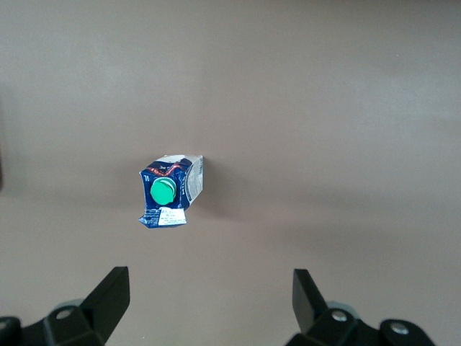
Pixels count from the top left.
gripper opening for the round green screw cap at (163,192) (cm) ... 3
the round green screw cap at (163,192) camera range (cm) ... 35
